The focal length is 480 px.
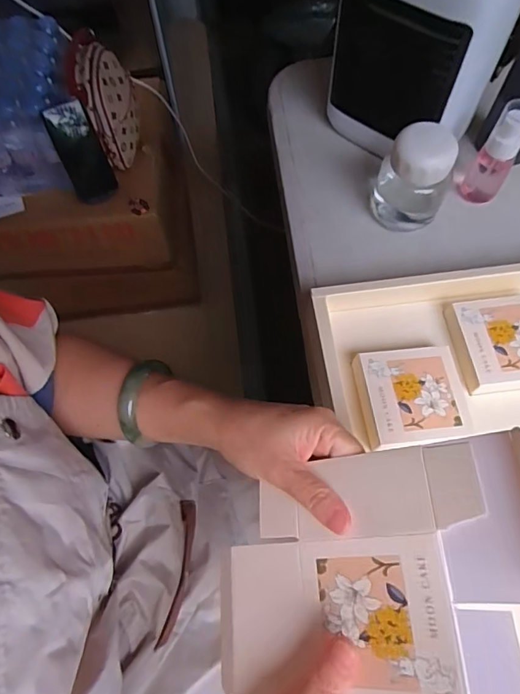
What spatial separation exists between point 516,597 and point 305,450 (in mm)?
135

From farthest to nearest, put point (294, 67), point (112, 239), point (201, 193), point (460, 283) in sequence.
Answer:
point (201, 193) > point (112, 239) > point (294, 67) > point (460, 283)

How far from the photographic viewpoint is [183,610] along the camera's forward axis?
50.6 cm

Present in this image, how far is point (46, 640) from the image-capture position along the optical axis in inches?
10.34

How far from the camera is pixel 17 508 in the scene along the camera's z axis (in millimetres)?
273

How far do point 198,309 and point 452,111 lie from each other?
1040 millimetres

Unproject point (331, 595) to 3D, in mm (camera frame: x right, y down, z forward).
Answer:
(41, 145, 283)

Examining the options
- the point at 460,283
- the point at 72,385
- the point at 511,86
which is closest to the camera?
the point at 72,385

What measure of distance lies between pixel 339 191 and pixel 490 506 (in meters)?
0.430

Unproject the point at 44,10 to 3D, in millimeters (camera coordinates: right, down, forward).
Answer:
(-469, -732, 1035)

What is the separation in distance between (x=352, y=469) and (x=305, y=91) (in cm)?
54.2

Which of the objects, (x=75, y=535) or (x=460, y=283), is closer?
(x=75, y=535)

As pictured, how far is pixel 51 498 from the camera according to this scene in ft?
0.982

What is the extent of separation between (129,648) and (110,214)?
2.576 feet

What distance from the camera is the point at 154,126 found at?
1.164 m

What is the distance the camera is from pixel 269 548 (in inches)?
12.23

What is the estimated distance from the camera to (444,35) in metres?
0.448

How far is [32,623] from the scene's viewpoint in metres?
0.258

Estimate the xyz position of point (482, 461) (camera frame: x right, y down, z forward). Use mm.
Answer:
(122, 62, 267)

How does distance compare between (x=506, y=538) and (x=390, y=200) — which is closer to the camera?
(x=506, y=538)

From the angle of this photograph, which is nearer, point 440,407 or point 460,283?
point 440,407

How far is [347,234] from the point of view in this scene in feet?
1.850

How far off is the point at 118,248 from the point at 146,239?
0.077 meters
